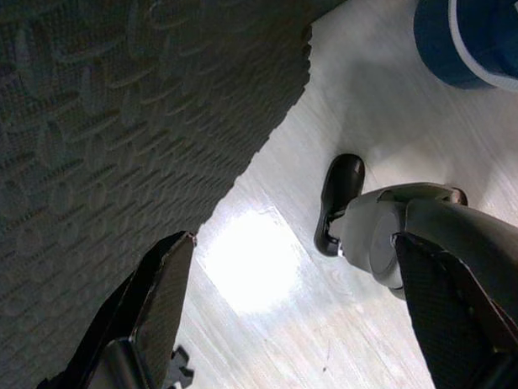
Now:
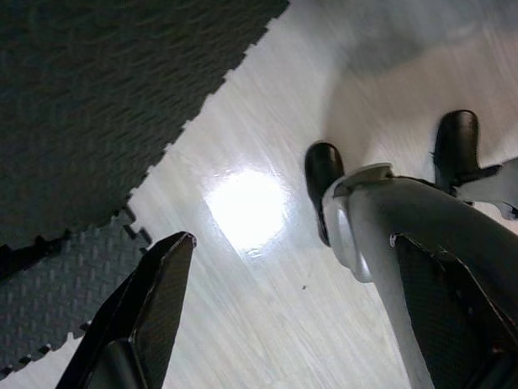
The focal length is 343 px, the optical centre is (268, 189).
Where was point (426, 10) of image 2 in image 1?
[413, 107]
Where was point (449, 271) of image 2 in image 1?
on the gripper
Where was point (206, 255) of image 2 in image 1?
[225, 346]
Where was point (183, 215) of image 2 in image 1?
[201, 309]
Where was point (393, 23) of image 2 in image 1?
[384, 121]
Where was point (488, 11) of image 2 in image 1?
[468, 104]
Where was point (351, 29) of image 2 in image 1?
[346, 128]
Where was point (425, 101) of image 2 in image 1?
hidden
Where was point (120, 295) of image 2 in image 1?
on the gripper
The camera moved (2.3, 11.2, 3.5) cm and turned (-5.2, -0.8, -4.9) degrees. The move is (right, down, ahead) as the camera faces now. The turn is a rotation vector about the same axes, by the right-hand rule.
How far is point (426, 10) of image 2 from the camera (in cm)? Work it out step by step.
Match in image 1: (413, 107)
Lens distortion: small
Corrected for the turn = (413, 107) rotated by (5.2, 0.8, 4.9) degrees = (430, 86)
Shift in y = 86 − 10 = 76 px
Pixels from centre = 86 − 189 = -103 px
Depth = (focal length × move down − pixels from centre × move ahead) ÷ shift = (343 × 11.2 − (-103) × 3.5) ÷ 76 = (3841.6 − (-360.5)) ÷ 76 = 4202.1 ÷ 76 = 55.3 cm
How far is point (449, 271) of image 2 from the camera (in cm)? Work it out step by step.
Match in image 1: it moves with the camera, so can't triangulate
Depth ≈ 8.3 cm
